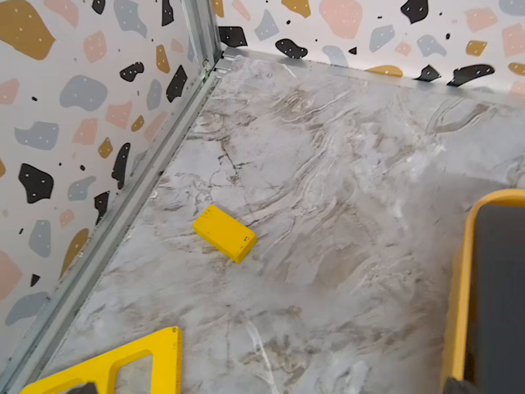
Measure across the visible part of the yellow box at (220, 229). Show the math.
Physical size ≈ 6.3 cm
Opposite edges: (201, 215), (249, 250)
Size in the image = √((249 − 201)² + (250 − 215)²) = 59 px
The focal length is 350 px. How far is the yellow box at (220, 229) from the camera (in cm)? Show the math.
Depth = focal length × physical size / size in the image = 350 × 6.3 / 59 = 37.4 cm
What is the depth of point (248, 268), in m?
0.343
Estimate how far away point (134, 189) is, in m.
0.415
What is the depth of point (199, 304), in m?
0.326
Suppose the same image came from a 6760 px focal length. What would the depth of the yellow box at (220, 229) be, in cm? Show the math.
Depth = focal length × physical size / size in the image = 6760 × 6.3 / 59 = 721.8 cm
